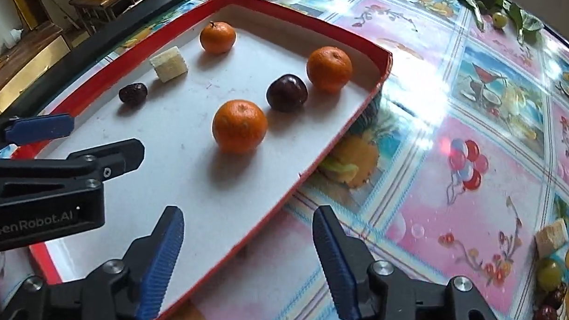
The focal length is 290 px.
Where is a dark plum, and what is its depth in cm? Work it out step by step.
Location: (286, 93)
Endpoints: (269, 105), (305, 85)
Span in the image = √((305 − 269)² + (105 − 85)²) = 41 px
Real span ≈ 3.1 cm
Depth = focal length × real span ÷ span in the image = 290 × 3.1 ÷ 41 = 21.9 cm
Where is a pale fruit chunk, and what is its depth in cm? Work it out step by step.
Location: (169, 63)
Endpoints: (155, 72), (183, 57)
Span in the image = √((183 − 155)² + (72 − 57)²) = 32 px
Real span ≈ 2.9 cm
Depth = focal length × real span ÷ span in the image = 290 × 2.9 ÷ 32 = 26.3 cm
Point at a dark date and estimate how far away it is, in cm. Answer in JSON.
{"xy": [132, 93], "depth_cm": 24.2}
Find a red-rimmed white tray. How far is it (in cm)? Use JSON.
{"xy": [348, 123], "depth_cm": 17.5}
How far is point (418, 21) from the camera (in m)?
0.286
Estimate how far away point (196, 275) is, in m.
0.160
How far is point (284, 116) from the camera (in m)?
0.220
